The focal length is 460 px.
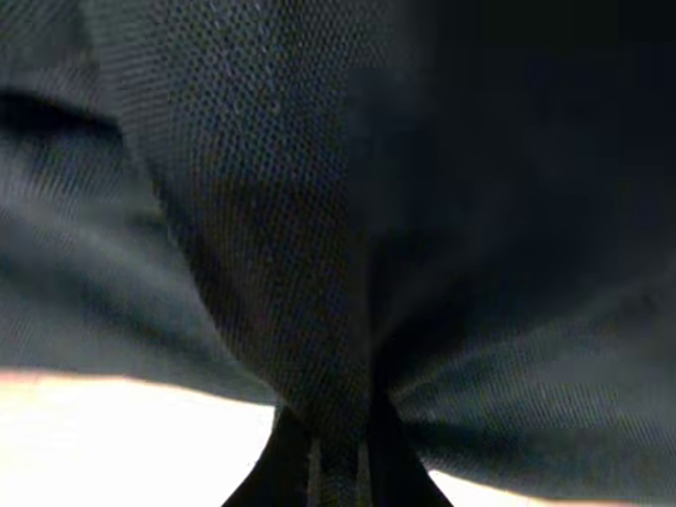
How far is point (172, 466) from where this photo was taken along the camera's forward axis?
0.14m

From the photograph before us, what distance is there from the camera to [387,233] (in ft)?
0.29

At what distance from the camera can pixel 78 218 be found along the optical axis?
95 millimetres

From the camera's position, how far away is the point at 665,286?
0.310ft

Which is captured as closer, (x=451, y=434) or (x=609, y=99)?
(x=609, y=99)

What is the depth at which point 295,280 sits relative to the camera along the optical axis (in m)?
0.08

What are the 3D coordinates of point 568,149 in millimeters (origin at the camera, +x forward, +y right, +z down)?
(83, 42, -19)

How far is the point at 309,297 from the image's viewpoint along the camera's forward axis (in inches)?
3.20

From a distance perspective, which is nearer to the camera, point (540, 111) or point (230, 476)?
point (540, 111)

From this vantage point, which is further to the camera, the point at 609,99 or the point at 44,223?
the point at 44,223

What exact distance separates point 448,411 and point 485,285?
3.5cm

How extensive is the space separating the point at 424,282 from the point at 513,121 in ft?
0.12

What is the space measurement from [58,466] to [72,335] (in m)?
0.06

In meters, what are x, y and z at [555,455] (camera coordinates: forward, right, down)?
(0.114, 0.055, 0.051)

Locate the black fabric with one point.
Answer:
(318,254)

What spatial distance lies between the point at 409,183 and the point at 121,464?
119mm

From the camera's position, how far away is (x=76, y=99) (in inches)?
3.34

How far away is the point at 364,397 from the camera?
86 millimetres
